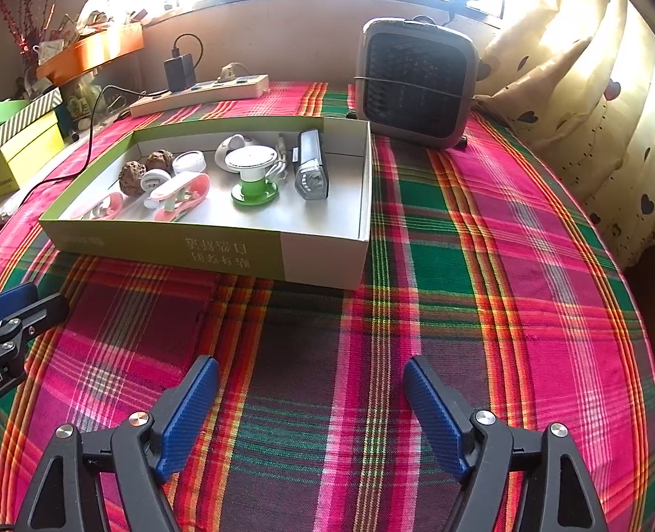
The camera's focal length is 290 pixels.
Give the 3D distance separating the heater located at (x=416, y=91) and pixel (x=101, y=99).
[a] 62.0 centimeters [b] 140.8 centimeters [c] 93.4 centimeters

a

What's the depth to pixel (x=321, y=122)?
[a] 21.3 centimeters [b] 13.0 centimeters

a

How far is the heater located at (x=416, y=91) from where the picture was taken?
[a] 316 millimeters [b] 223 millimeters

b

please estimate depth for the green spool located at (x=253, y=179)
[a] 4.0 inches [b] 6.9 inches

b

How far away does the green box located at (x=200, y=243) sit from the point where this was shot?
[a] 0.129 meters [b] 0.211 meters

a

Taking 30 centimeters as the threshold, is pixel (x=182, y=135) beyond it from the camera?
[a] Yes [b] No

b

